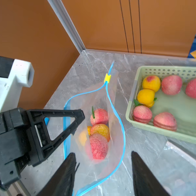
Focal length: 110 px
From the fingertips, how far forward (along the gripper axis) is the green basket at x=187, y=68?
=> 29.4 centimeters.
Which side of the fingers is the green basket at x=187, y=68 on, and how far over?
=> Right 27.0 centimeters.
